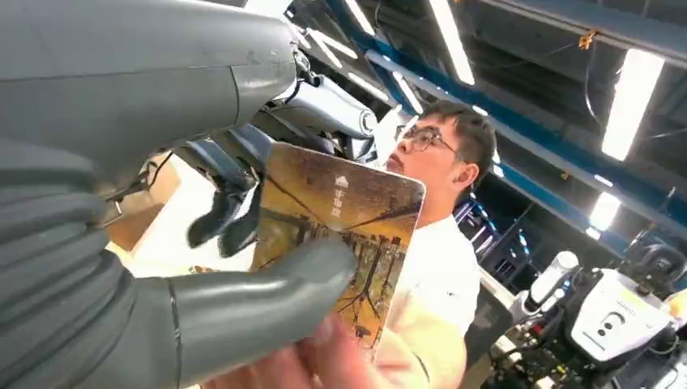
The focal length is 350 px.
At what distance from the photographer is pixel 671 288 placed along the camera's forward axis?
1.509m

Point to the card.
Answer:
(341, 239)
